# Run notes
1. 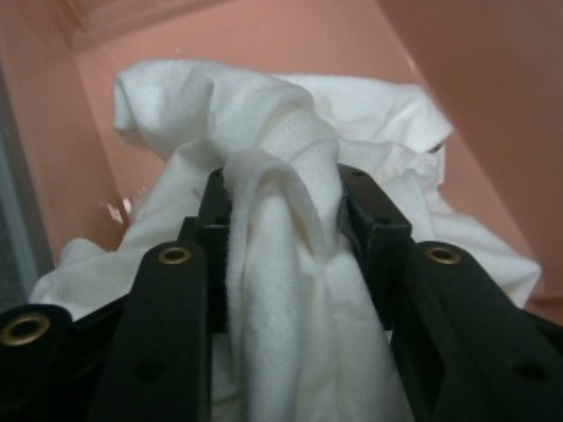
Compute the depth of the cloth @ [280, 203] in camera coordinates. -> 0.087 m
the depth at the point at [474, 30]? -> 0.174 m
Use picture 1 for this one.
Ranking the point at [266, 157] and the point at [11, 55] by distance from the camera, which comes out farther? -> the point at [11, 55]
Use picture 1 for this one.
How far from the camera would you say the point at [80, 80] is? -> 0.191 m
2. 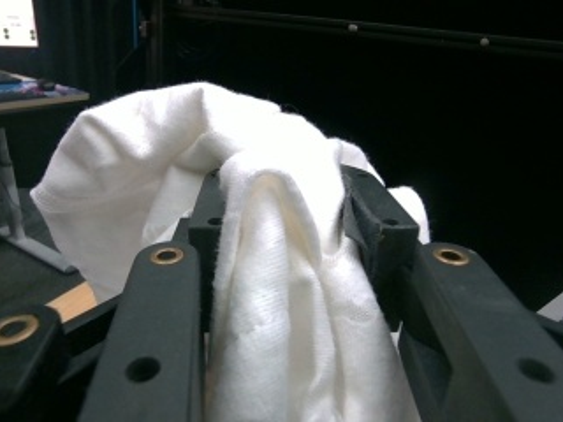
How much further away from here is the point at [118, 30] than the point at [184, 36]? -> 1.008 m
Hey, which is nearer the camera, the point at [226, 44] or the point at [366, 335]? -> the point at [366, 335]
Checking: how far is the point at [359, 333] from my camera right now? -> 0.082 m
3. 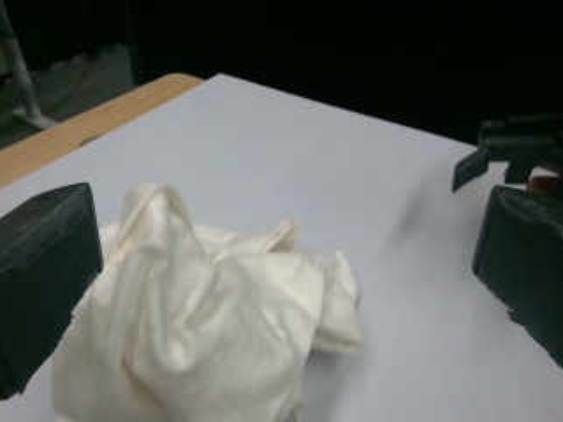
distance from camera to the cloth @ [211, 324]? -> 0.159 m
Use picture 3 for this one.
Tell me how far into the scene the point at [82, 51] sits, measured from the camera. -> 2.187 m
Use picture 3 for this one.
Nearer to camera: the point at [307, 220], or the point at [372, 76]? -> the point at [307, 220]
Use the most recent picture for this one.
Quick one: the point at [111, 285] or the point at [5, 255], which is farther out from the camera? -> the point at [111, 285]
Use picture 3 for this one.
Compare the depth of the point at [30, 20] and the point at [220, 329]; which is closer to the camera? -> the point at [220, 329]
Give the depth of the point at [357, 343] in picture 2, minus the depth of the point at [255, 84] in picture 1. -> -0.030 m
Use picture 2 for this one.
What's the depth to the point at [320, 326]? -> 0.081 m
